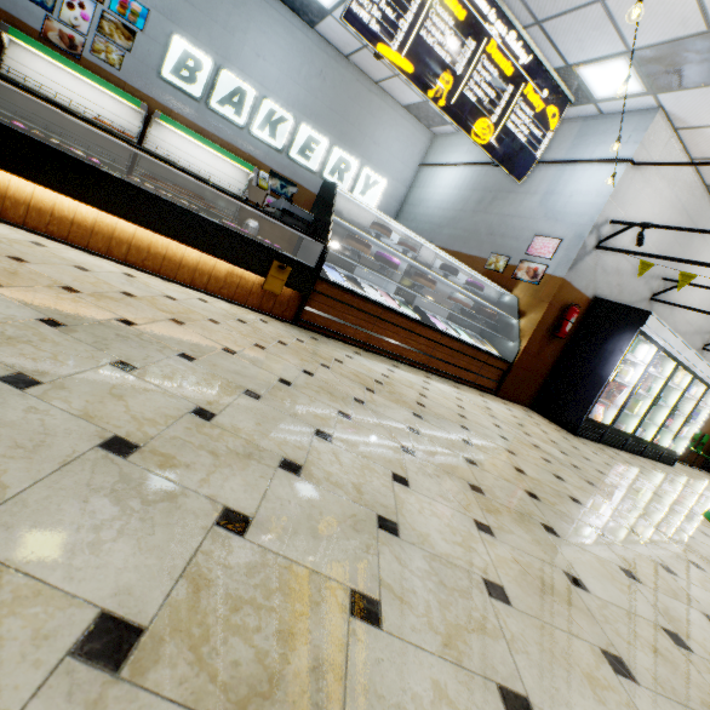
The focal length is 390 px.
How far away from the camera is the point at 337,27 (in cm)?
748

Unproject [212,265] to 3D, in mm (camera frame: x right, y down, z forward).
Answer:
(-1420, -887, 3803)

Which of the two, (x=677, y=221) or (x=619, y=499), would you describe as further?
(x=677, y=221)

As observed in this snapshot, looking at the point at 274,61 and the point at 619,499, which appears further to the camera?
the point at 274,61

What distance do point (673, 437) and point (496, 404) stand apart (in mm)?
5774

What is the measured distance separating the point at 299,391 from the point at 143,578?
162 centimetres

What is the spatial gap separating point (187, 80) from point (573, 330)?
8597 millimetres

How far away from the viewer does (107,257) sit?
334 cm

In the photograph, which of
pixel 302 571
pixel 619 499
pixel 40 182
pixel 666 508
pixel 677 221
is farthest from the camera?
pixel 677 221

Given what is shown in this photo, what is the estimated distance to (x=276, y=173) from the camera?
28.4ft

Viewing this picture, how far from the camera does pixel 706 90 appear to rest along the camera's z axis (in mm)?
5221

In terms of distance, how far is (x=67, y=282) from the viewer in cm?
237

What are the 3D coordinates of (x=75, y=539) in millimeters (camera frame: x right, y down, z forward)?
(-632, 417, 868)

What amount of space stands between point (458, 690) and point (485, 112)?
6.91 meters

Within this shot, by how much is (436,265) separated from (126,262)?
21.9 feet

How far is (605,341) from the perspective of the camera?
6.61 m

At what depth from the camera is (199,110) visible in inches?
297

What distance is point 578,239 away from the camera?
6311 mm

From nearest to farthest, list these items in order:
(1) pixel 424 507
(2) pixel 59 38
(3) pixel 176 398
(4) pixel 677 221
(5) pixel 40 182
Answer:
1. (3) pixel 176 398
2. (1) pixel 424 507
3. (5) pixel 40 182
4. (2) pixel 59 38
5. (4) pixel 677 221

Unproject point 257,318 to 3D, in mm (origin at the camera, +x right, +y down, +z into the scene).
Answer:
(-1004, -380, 3941)

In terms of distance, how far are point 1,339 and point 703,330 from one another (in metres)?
12.7

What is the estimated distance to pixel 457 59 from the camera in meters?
5.35

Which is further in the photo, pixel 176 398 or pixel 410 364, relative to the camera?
pixel 410 364
